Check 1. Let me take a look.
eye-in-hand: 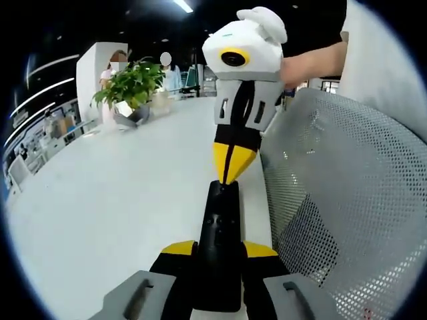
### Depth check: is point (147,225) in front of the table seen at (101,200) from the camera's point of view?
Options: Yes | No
Yes

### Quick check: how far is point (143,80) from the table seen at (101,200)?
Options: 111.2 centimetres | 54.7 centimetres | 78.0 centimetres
54.7 centimetres

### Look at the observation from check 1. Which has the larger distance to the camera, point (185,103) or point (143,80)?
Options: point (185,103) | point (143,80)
point (185,103)

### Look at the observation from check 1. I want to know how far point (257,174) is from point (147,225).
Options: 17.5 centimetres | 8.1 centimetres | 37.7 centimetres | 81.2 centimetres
17.5 centimetres

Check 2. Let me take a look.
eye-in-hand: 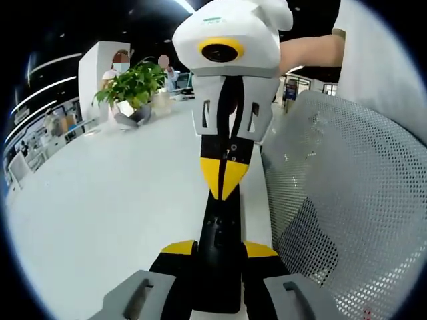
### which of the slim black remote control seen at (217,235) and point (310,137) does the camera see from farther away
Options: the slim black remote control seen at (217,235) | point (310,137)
point (310,137)

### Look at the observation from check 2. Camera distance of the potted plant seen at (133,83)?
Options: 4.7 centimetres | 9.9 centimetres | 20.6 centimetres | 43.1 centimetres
43.1 centimetres

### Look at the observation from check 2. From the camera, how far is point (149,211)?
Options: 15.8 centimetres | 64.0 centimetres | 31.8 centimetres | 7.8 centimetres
15.8 centimetres

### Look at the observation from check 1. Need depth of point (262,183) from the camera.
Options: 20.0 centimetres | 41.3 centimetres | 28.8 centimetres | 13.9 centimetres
20.0 centimetres

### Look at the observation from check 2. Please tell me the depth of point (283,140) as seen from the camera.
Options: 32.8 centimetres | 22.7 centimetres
22.7 centimetres

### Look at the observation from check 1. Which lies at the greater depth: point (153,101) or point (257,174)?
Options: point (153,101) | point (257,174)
point (153,101)

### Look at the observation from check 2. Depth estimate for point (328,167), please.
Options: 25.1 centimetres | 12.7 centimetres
12.7 centimetres

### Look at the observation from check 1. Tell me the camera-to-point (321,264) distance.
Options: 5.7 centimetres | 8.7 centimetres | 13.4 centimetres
8.7 centimetres

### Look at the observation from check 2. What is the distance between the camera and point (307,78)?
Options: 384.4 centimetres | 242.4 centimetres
384.4 centimetres

